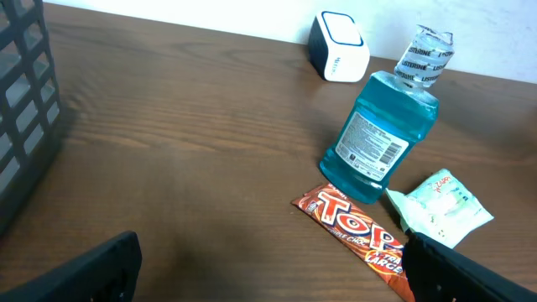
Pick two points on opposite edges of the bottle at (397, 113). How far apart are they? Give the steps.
Actual size ~ 6.7 cm
Endpoints: (362, 91), (427, 132)
Size in pixels = sqrt((427 - 362)**2 + (132 - 91)**2) = 77 px
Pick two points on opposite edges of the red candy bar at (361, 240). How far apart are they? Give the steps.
Actual size ~ 3.5 cm
Endpoints: (353, 251), (376, 224)
Size in pixels = sqrt((376 - 353)**2 + (251 - 224)**2) = 35 px
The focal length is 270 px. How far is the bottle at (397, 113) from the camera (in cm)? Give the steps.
Distance from the camera = focal length * actual size / size in pixels = 270 * 6.7 / 77 = 23.5 cm
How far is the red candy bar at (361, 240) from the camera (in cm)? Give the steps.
Distance from the camera = focal length * actual size / size in pixels = 270 * 3.5 / 35 = 27.0 cm
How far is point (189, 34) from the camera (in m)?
0.512
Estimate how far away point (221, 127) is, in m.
0.347
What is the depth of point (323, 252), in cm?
25.3
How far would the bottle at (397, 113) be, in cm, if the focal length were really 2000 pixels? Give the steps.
Distance from the camera = focal length * actual size / size in pixels = 2000 * 6.7 / 77 = 174.0 cm
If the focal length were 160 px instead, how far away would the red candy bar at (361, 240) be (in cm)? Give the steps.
Distance from the camera = focal length * actual size / size in pixels = 160 * 3.5 / 35 = 16.0 cm
